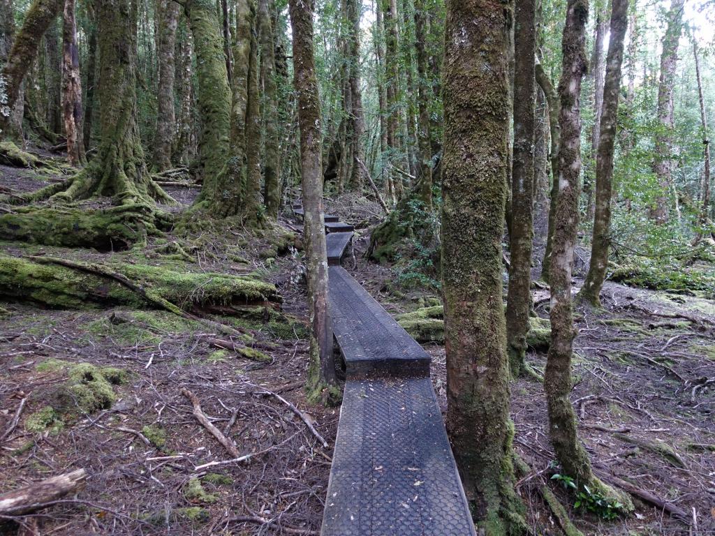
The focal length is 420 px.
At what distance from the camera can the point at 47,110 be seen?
76.0 ft

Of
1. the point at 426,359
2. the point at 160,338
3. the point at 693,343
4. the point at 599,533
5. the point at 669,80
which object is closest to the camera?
the point at 599,533

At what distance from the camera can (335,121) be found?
20812 millimetres

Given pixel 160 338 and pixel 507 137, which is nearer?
pixel 507 137

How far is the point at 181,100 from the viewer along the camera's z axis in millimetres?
19766

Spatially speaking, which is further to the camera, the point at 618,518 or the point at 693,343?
the point at 693,343

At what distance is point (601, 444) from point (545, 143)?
1308cm

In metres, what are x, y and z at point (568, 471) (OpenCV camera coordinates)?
(1.52, 1.46, 2.99)

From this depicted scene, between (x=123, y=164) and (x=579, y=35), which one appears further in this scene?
(x=123, y=164)

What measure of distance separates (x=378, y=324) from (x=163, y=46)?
14194 millimetres

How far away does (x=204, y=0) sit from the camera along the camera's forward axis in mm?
10969

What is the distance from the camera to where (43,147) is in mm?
16969

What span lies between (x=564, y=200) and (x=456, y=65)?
4.11ft

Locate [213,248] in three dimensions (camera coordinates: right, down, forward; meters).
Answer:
(-2.95, -0.41, 8.53)

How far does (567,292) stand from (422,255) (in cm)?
569

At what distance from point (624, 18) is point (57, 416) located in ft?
27.4

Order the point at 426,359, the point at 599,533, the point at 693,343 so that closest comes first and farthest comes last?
the point at 599,533 → the point at 426,359 → the point at 693,343

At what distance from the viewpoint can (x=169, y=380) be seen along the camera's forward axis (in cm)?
413

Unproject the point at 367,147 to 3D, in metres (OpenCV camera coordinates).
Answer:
(0.68, -8.06, 27.89)

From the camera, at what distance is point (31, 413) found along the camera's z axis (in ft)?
10.0

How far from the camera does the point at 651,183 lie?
720 centimetres

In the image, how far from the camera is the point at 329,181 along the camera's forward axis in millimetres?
22703

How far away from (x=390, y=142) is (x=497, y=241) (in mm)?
15794
